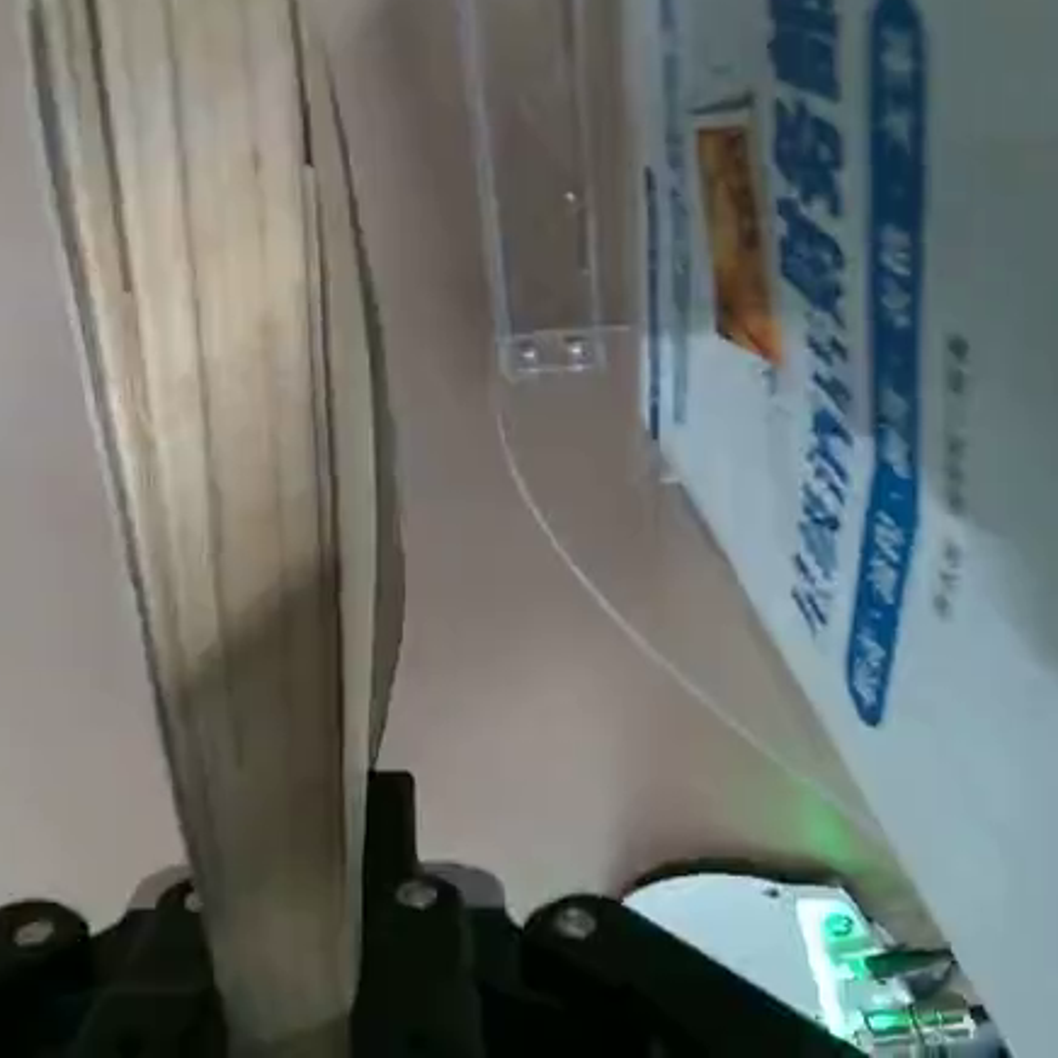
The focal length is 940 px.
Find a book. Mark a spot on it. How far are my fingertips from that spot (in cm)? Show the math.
Where the fingertips would meet: at (340, 809), depth ~ 15.6 cm
Book: at (231, 501), depth ~ 8.5 cm
Ahead = object depth - fingertip depth = 8.5 - 15.6 = -7.1 cm
Right of the fingertips ~ -0.6 cm
Down from the fingertips ~ -5.3 cm
Distance = sqrt(ahead**2 + right**2 + down**2) = sqrt((-7.1)**2 + (-0.6)**2 + (-5.3)**2) = 8.9 cm
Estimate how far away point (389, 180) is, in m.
0.384
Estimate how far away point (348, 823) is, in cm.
9.8
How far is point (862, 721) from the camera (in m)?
0.190
